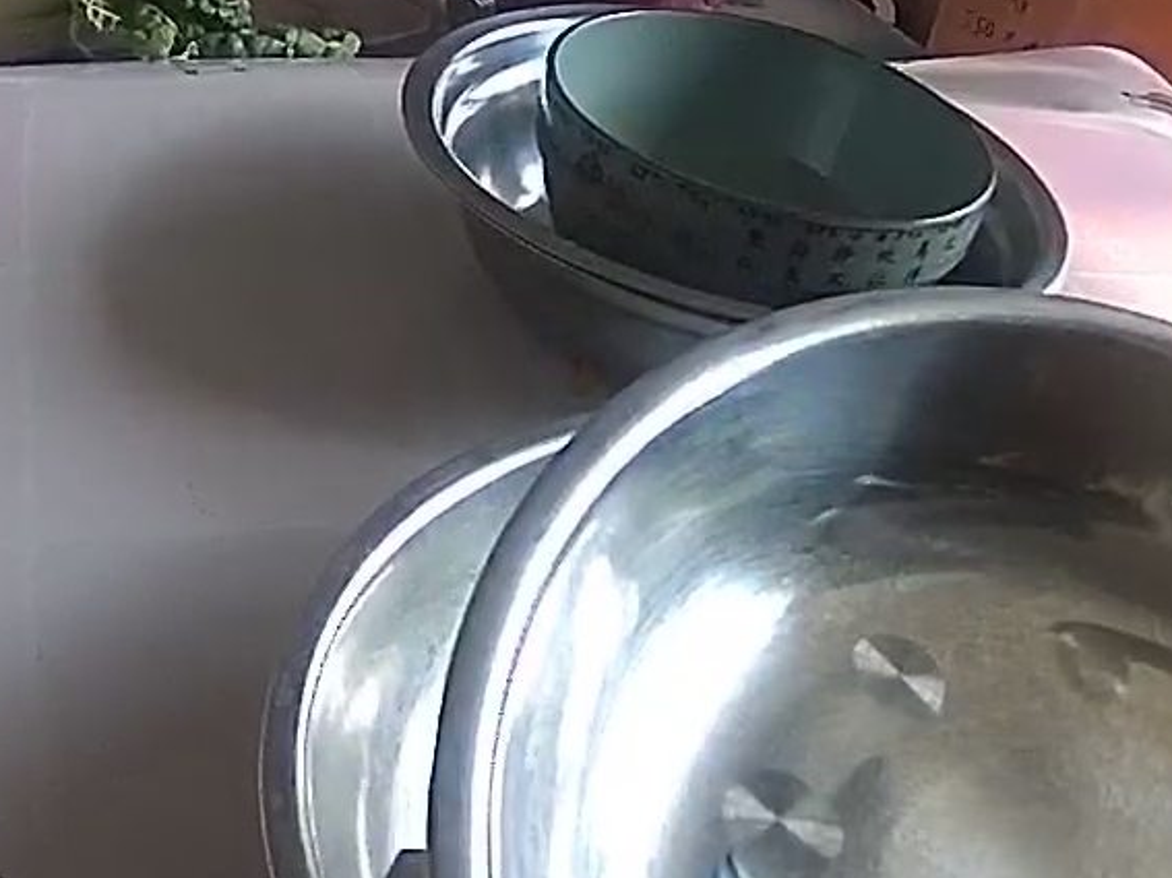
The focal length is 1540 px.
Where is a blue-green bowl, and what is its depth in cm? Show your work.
Position in the image: (738, 209)
Opposite edges: (540, 101), (978, 224)
Apparent size = √((978 - 540)² + (224 - 101)²) = 455 px
Real size ≈ 10.2 cm
Distance from the camera = focal length × real size / apparent size = 1540 × 10.2 / 455 = 34.5 cm
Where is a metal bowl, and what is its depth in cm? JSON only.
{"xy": [1026, 629], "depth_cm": 20.3}
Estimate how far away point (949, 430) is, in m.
0.208
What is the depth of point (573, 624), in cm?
17.2
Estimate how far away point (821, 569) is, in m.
0.200
